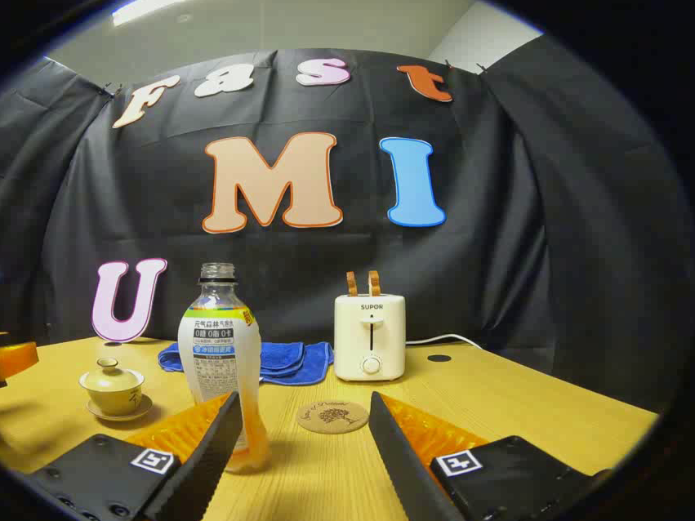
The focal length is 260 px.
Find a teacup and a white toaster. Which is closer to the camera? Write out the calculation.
Teacup: pixel (113, 385), depth ≈ 21.8 cm
White toaster: pixel (371, 336), depth ≈ 42.8 cm
Compare the depths: 21.8 < 42.8
Answer: teacup
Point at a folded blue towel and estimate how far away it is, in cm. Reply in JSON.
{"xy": [287, 359], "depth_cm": 53.1}
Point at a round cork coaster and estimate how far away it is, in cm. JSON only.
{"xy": [332, 416], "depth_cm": 31.2}
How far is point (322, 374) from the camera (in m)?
0.488
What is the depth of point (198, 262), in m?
0.708
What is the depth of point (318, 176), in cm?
67.1
